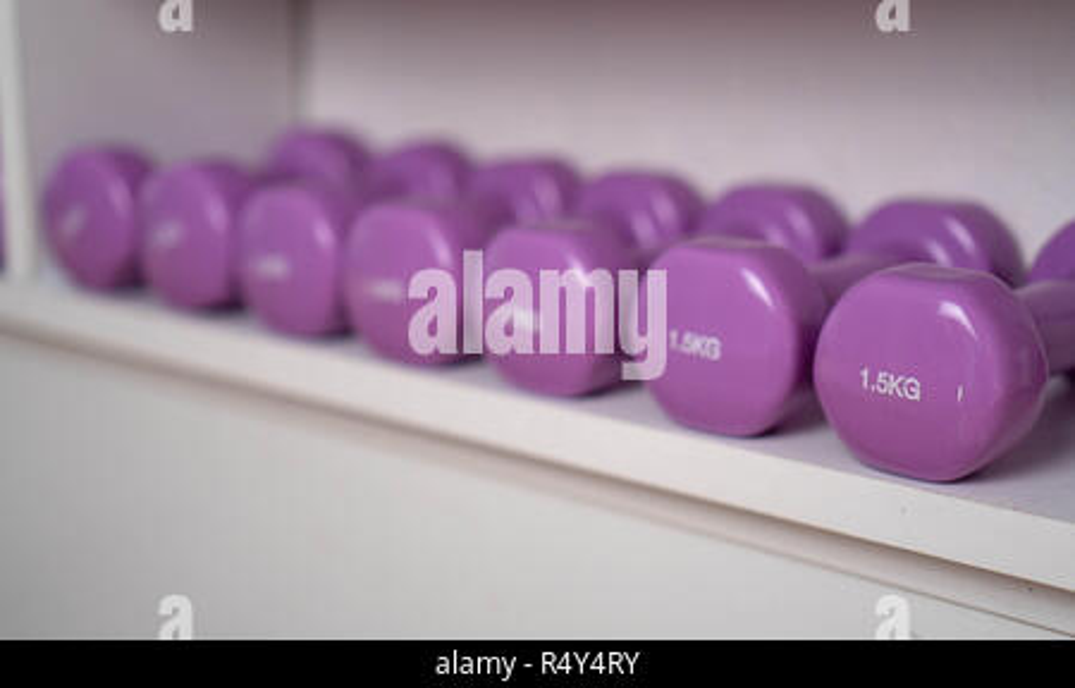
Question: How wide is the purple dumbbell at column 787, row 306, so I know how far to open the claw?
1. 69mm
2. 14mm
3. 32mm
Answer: 1.

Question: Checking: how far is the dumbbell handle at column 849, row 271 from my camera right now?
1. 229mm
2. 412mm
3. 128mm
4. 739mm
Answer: 4.

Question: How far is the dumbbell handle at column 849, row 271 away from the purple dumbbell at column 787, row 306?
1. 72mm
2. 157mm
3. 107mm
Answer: 1.

